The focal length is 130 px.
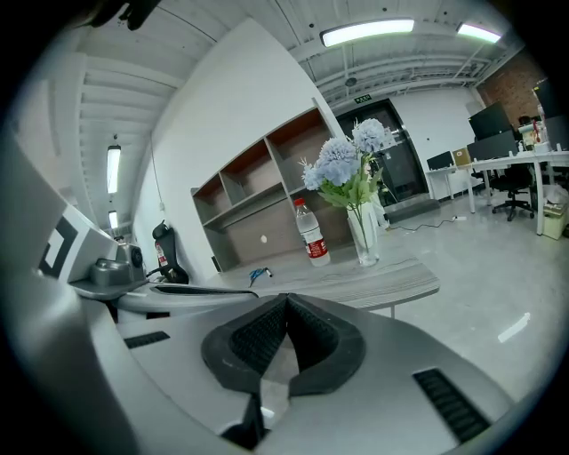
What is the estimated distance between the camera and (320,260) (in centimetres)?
40.7

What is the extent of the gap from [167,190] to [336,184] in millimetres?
1725

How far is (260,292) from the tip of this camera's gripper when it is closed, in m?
0.337

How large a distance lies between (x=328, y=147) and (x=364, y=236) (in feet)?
0.754

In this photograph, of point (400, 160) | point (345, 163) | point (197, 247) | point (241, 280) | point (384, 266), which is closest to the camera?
point (345, 163)

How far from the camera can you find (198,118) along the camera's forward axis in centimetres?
79.5

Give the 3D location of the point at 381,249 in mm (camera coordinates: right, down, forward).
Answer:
(281, 68, 346)

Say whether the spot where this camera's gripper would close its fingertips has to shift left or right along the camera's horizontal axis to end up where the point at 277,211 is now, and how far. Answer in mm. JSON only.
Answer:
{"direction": "left", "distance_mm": 42}

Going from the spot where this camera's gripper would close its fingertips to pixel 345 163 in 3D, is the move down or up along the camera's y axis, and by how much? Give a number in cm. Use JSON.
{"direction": "up", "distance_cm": 15.4}

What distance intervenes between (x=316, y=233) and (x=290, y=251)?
1.119ft

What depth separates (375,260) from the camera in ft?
0.987

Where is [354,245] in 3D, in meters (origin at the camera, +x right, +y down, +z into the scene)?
(0.248, 0.071, 0.462)

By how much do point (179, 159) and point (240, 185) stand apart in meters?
0.869

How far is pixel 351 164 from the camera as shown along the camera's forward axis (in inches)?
7.79

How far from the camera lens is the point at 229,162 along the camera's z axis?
60.4cm

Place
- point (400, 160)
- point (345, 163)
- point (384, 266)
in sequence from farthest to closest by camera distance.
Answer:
1. point (400, 160)
2. point (384, 266)
3. point (345, 163)

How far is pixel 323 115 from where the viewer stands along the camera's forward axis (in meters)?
0.418

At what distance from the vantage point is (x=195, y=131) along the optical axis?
83.3cm

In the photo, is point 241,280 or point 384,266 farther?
point 241,280

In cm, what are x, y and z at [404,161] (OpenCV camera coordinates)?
(262.3, -146.3, 225.7)

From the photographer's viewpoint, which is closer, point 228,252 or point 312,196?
point 312,196

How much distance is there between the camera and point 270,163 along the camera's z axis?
2.190 feet

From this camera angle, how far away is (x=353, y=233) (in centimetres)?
33.2

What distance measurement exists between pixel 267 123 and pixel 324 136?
32.0cm

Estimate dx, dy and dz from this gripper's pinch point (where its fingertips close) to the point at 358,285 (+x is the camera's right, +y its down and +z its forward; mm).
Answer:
(160, 74, 147)

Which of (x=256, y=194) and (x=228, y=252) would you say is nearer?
(x=256, y=194)

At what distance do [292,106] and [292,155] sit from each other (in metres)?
0.267
